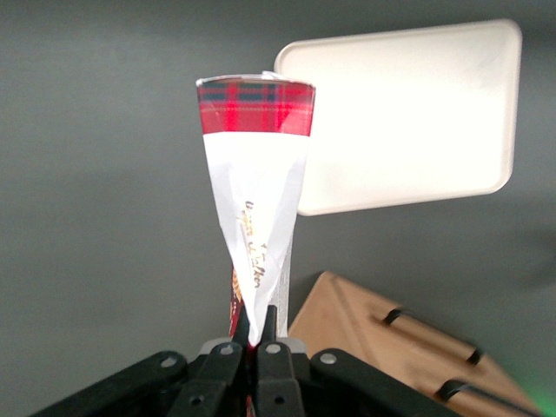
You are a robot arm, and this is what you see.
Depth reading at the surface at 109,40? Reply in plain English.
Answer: In camera coordinates, the surface at 109,40 has a depth of 49.0 cm.
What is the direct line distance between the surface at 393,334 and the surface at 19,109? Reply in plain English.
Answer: The real-world distance between the surface at 393,334 and the surface at 19,109 is approximately 64.1 cm.
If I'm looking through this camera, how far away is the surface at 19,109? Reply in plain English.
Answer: The distance from the camera to the surface at 19,109 is 50.7 cm.
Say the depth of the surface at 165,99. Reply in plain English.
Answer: The photo places the surface at 165,99 at a depth of 51.5 cm.
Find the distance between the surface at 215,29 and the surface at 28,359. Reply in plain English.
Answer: The straight-line distance between the surface at 215,29 and the surface at 28,359 is 66.3 cm.
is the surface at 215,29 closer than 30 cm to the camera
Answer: no
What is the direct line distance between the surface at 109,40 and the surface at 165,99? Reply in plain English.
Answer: The estimated distance from the surface at 165,99 to the surface at 109,40 is 11.0 cm.
